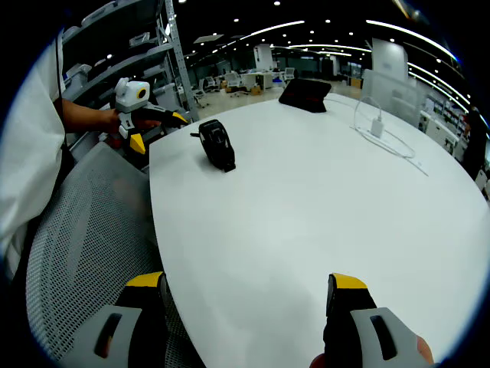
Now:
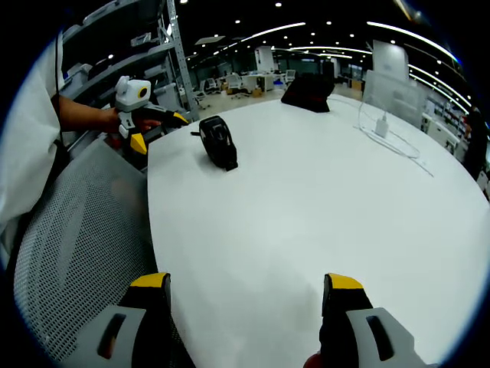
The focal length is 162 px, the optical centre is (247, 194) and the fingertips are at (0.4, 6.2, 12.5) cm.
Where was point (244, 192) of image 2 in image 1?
[242, 191]
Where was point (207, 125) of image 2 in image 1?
[206, 129]
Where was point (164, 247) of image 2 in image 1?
[168, 245]
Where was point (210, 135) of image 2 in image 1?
[209, 138]
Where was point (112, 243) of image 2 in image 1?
[117, 242]
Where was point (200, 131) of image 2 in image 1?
[200, 134]
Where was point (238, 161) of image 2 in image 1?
[236, 163]
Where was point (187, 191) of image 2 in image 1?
[188, 191]
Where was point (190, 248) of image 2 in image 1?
[192, 245]
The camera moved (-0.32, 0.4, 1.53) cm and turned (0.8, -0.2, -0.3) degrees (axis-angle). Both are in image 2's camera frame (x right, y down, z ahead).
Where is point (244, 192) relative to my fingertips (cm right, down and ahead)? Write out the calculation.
Match in image 1: (242, 191)
Lens distortion: small
With the camera's turn undone = (242, 191) rotated by (-0.8, 0.2, 0.3) degrees = (243, 193)
Parallax in x = 243 − 244 = -1 px, too small to triangulate
Estimated depth ≈ 23.2 cm
Right of the camera = (x − centre x) × depth ÷ focal length = (244 − 247) × 23.2 ÷ 162 = -0.4 cm
Down from the camera = (y − centre y) × depth ÷ focal length = (192 − 194) × 23.2 ÷ 162 = -0.3 cm
From the fingertips = (right, down, depth) − fingertips = (-0.4, -0.3, 23.2) − (0.4, 6.2, 12.5) = (-0.8, -6.5, 10.7) cm
Is that point where the fingertips would close? no
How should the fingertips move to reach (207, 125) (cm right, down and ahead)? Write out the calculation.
Match in image 1: (206, 129)
Lens distortion: small
With the camera's turn undone = (206, 129) rotated by (-0.8, 0.2, 0.3) degrees = (207, 131)
Parallax in y = 131 − 125 = 6 px, too small to triangulate
Estimated depth ≈ 26.7 cm
Right of the camera ≈ -7.1 cm
Down from the camera ≈ -12.4 cm
From the fingertips = (right, down, depth) − fingertips = (-7.1, -12.4, 26.7) − (0.4, 6.2, 12.5) = (-7.5, -18.6, 14.2) cm
Is that point where the fingertips would close? no
